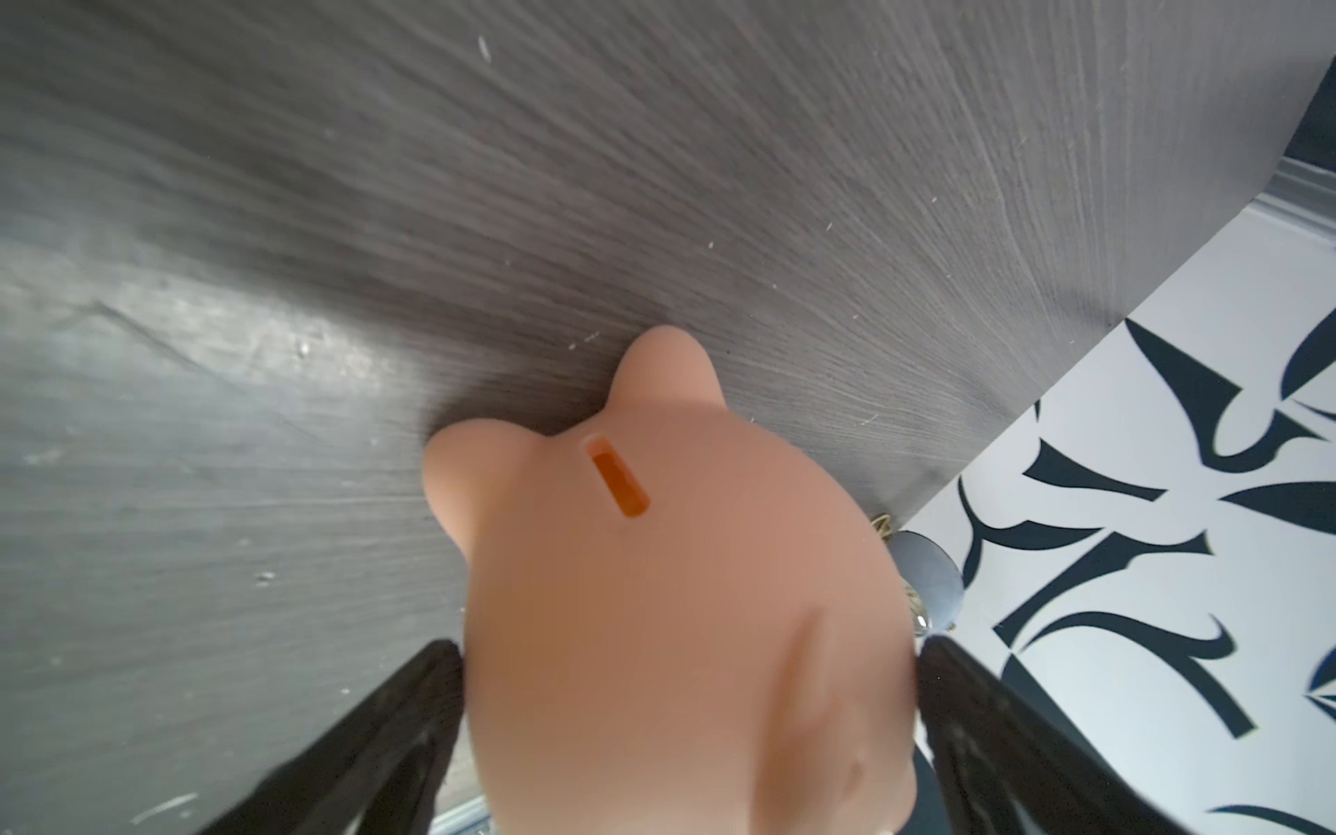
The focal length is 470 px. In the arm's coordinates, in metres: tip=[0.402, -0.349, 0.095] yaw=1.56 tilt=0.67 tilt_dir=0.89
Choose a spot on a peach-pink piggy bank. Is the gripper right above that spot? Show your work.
Peach-pink piggy bank: at (689, 633)
Spot straight below the gripper: (547, 413)
Offset right in the picture ≈ 0.001 m
Offset up in the picture ≈ 0.025 m (as if seen from straight overhead; perspective puts the point's pixel below the landing spot)
Picture right, in the arm's axes = (cos(yaw), sin(yaw)) = (cos(1.56), sin(1.56)) = (0.011, 1.000)
Picture up, in the arm's axes = (-sin(yaw), cos(yaw)) = (-1.000, 0.011)
Move = offset right * picture right + offset up * picture up = 0.001 * (0.011, 1.000) + 0.025 * (-1.000, 0.011) = (-0.025, 0.001) m
Target = tip + move = (0.402, -0.349) + (-0.025, 0.001) = (0.377, -0.348) m
Length of the move = sqrt((-0.025)^2 + 0.001^2) = 0.025 m
Lined up (within 0.02 m)? 0.025 >= 0.02, so no
